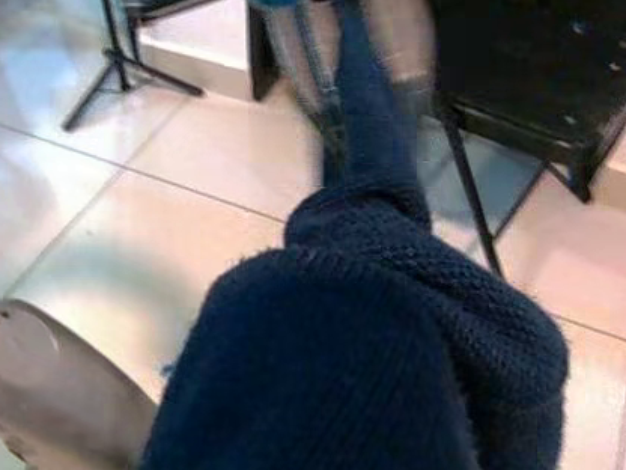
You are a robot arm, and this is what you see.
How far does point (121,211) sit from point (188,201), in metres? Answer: roughly 0.146 m
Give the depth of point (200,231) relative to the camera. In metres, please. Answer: roughly 1.236 m
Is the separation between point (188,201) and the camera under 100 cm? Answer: no
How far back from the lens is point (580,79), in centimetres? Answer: roughly 100.9 cm
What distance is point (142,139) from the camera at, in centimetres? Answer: roughly 142.7 cm
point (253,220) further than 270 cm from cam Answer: no
